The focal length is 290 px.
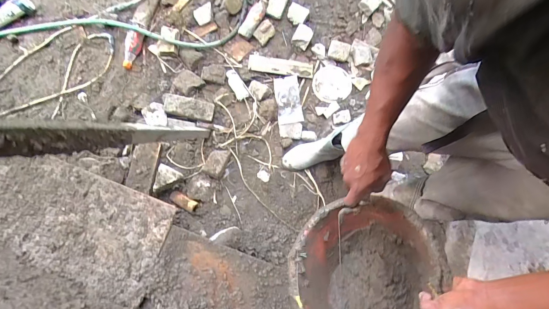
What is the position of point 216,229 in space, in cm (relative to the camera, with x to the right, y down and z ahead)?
(-23.6, 30.6, 118.0)

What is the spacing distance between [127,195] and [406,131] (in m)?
0.982

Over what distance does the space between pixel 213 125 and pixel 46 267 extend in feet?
2.660

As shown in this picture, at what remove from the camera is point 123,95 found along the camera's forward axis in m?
1.328

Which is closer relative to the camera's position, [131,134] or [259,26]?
[131,134]

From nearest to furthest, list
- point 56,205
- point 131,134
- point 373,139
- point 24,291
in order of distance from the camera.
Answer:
point 373,139 → point 131,134 → point 24,291 → point 56,205

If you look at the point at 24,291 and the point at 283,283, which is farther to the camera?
the point at 283,283

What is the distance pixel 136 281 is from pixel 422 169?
1.248 m

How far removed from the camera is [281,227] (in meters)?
1.221

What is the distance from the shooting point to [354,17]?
4.691ft

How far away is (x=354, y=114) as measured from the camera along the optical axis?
1337mm

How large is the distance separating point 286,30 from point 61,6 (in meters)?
1.182

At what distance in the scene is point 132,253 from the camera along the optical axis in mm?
1035

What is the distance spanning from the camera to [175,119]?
1284 mm

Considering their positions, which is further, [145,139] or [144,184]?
[144,184]

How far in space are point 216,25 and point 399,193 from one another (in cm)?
115.2

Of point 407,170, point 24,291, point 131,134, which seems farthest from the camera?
point 407,170

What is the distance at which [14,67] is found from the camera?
4.456 feet

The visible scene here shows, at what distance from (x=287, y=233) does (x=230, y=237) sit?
240 mm

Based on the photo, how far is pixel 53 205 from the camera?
111.9 centimetres

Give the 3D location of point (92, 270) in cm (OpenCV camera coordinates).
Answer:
(-65.3, 41.8, 104.2)

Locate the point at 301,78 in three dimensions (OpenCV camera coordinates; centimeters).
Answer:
(12.9, -35.5, 135.8)

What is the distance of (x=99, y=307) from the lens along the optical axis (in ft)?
3.094
